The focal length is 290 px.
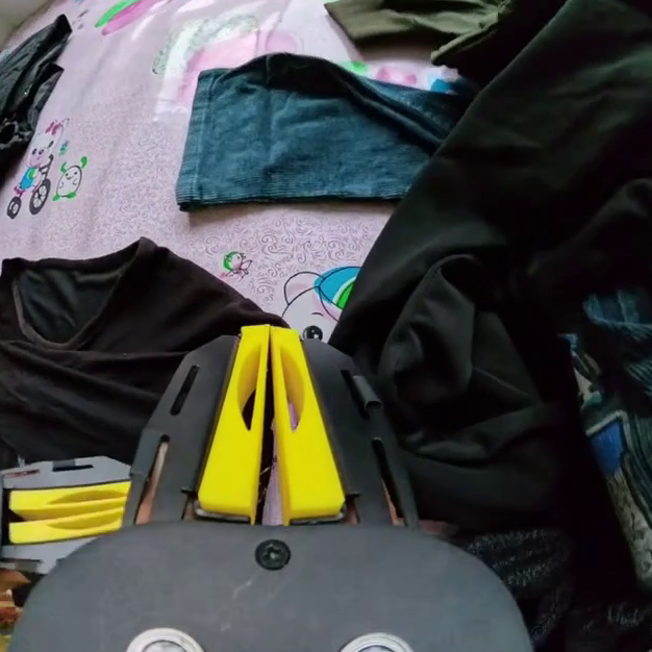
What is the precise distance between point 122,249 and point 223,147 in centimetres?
13.5

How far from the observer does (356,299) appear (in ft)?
0.622

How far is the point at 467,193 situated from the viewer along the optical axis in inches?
7.01

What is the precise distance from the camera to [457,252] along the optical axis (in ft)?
0.570

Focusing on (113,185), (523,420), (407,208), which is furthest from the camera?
(113,185)

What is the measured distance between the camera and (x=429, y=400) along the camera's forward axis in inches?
6.73

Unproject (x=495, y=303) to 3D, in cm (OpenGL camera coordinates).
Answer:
(11.6, 1.5, -18.5)

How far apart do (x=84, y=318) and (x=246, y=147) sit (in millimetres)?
227

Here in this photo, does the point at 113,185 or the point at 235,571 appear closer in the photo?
the point at 235,571

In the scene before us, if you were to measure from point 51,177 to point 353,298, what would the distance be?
0.442 meters

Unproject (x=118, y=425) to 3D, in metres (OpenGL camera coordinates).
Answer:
(-0.184, -0.092, -0.210)

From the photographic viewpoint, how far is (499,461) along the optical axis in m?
0.160

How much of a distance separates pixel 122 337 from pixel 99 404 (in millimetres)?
70

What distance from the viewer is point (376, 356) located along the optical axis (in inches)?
7.61

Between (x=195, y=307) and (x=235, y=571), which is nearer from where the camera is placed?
(x=235, y=571)

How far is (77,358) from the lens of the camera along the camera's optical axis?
0.208m

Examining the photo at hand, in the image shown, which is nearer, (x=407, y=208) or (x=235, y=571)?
(x=235, y=571)

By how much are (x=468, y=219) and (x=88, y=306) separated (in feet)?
1.099

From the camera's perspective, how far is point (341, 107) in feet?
0.734

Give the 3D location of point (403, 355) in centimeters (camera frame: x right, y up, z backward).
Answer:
(4.5, -1.7, -16.5)

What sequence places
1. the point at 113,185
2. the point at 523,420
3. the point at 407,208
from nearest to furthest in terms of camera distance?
1. the point at 523,420
2. the point at 407,208
3. the point at 113,185

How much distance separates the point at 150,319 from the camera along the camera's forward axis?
0.221m

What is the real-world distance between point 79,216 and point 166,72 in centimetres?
21.9
